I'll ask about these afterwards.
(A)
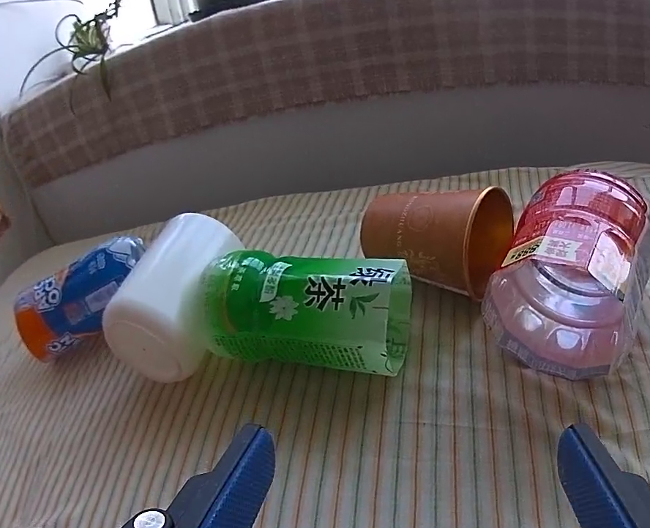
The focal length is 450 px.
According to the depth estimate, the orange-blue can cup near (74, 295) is 30 centimeters from the camera.
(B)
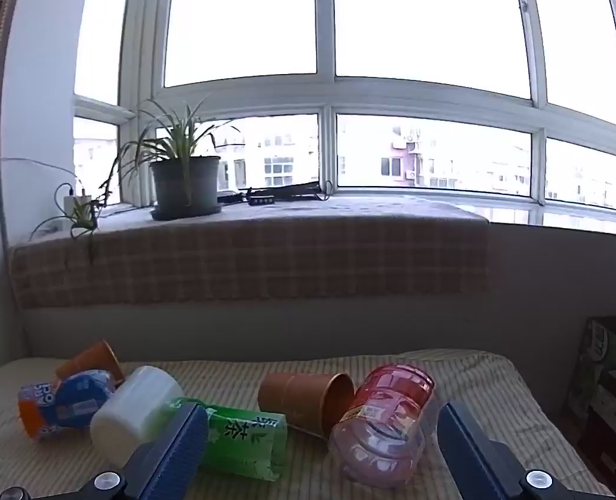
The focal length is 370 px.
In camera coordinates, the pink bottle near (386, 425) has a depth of 24 centimeters.
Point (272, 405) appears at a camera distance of 33 centimeters.
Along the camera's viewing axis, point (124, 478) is 6 centimeters out.
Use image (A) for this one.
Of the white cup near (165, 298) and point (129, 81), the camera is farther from point (129, 81).
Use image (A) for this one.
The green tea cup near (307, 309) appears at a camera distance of 22 centimeters.
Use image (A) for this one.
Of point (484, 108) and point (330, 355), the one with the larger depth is point (484, 108).
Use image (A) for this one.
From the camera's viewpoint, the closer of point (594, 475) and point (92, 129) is point (594, 475).
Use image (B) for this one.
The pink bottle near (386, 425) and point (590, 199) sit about 169 centimeters from each other.
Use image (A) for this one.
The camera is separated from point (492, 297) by 21 centimeters.
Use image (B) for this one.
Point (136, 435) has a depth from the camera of 26 centimeters.
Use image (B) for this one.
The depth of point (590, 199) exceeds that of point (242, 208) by 57 centimeters.
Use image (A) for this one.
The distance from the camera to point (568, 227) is 19 centimeters.
